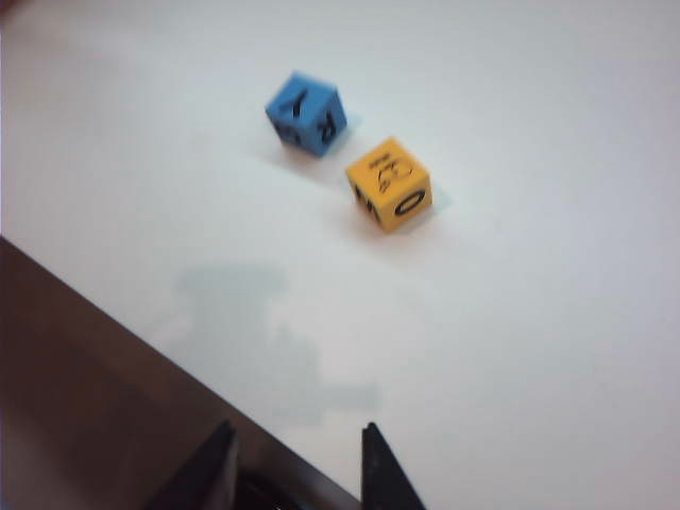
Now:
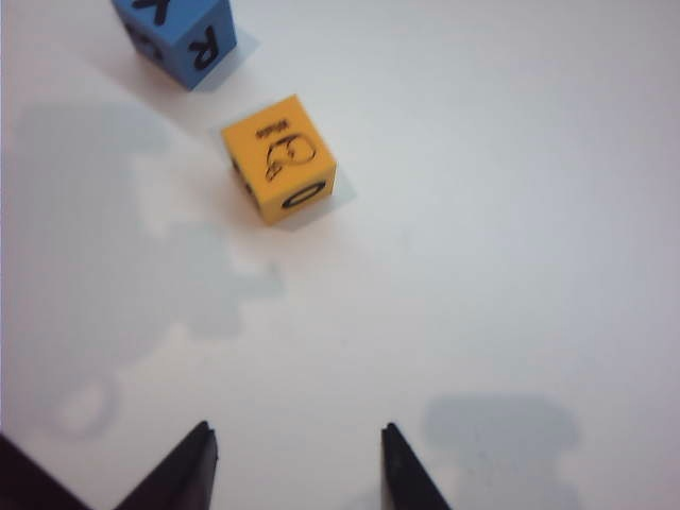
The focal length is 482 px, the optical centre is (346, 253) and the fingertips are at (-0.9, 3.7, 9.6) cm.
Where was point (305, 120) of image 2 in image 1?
[402, 150]
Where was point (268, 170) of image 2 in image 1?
[380, 186]
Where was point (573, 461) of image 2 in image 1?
out of view
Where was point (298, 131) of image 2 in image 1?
[397, 157]
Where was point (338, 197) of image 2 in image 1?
[437, 205]
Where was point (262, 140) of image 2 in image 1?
[374, 168]
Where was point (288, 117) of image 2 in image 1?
[389, 150]
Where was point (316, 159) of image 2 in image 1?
[413, 173]
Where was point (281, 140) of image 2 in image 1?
[387, 165]
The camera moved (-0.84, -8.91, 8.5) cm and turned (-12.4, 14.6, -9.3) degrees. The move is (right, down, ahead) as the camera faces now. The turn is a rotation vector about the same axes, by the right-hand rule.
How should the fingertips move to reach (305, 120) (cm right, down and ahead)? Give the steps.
In image 1: (402, 150)
Lens distortion: small
Corrected for the turn = (402, 150) rotated by (12.4, -14.6, 9.3) degrees = (304, 35)
Shift in y = 35 - 120 = -85 px
Pixels from centre = 35 - 253 = -218 px
Depth = (focal length · move down - pixels from centre · move ahead) / shift = (482 · (-8.91) - (-218) · 8.5) / (-85) = (-4294.62 - (-1853)) / (-85) = -2441.62 / (-85) = 28.7 cm
Right of the camera = (x - centre x) · depth / focal length = (305 - 346) · 28.7 / 482 = -2.4 cm
Down from the camera = (y - centre y) · depth / focal length = (120 - 253) · 28.7 / 482 = -7.9 cm
From the fingertips = (right, down, depth) - fingertips = (-2.4, -7.9, 28.7) - (-0.9, 3.7, 9.6) = (-1.5, -11.6, 19.1) cm
Between the fingers? no
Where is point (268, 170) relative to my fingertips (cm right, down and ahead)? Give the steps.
In image 1: (380, 186)
Lens distortion: small
Corrected for the turn = (380, 186) rotated by (12.4, -14.6, 9.3) degrees = (275, 70)
Shift in y = 70 - 170 = -100 px
Pixels from centre = 70 - 253 = -183 px
Depth = (focal length · move down - pixels from centre · move ahead) / shift = (482 · (-8.91) - (-183) · 8.5) / (-100) = (-4294.62 - (-1555.5)) / (-100) = -2739.12 / (-100) = 27.4 cm
Right of the camera = (x - centre x) · depth / focal length = (268 - 346) · 27.4 / 482 = -4.4 cm
Down from the camera = (y - centre y) · depth / focal length = (170 - 253) · 27.4 / 482 = -4.7 cm
From the fingertips = (right, down, depth) - fingertips = (-4.4, -4.7, 27.4) - (-0.9, 3.7, 9.6) = (-3.5, -8.4, 17.8) cm
Between the fingers? no
